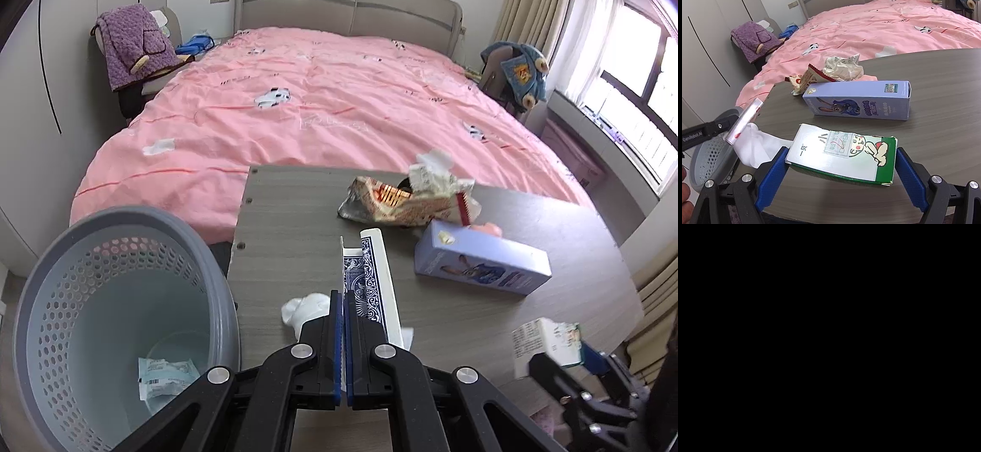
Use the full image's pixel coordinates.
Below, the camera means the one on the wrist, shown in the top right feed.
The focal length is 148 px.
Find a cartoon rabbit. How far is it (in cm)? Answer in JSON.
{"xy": [846, 106], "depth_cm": 20.1}
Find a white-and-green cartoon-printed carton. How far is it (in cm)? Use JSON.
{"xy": [842, 155], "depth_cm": 10.0}
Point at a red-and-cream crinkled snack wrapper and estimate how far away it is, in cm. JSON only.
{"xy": [806, 80], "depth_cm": 23.6}
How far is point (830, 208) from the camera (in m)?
0.136
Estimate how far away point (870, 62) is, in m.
0.304
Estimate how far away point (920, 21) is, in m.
0.574
